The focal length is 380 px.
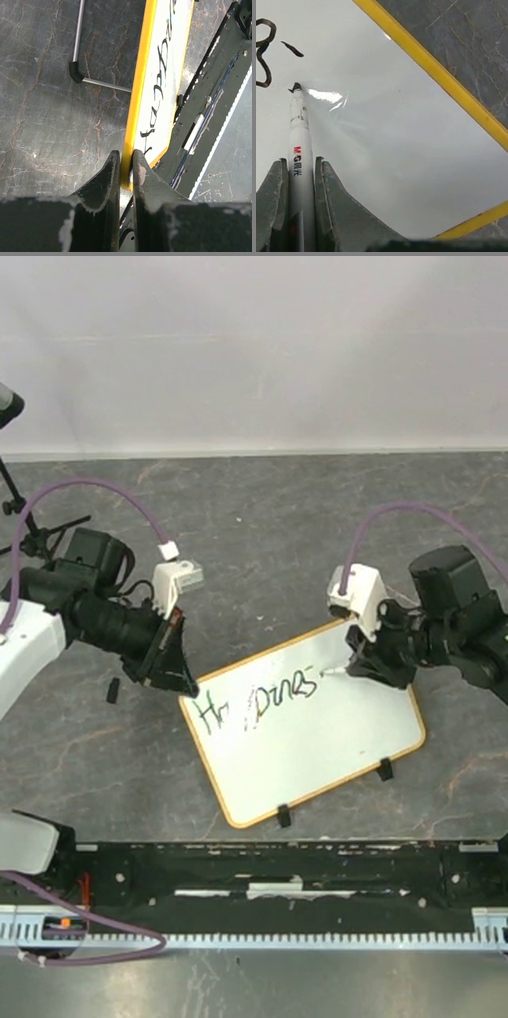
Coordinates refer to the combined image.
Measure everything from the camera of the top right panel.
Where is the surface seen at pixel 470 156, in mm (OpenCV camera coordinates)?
(38, 13, 179)

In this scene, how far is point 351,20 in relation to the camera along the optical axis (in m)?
0.163

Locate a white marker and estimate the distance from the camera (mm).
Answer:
(299, 144), 150 mm

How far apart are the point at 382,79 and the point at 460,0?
0.197 m

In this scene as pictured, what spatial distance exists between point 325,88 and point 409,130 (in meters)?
0.044

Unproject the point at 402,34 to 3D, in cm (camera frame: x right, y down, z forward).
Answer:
(0.8, -3.8, 16.2)

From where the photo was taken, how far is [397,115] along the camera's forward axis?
17.9 centimetres

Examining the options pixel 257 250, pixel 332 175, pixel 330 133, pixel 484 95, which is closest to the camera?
pixel 257 250

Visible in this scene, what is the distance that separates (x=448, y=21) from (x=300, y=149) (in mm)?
228

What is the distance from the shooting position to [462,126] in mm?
173

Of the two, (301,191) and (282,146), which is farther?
(282,146)

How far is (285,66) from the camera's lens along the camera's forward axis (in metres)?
0.183

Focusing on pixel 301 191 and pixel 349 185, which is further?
pixel 349 185

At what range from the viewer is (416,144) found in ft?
0.602

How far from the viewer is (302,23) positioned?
17.0 cm

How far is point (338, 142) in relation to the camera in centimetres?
19.5

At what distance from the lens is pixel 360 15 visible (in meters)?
0.161

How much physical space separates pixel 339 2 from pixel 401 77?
42 millimetres
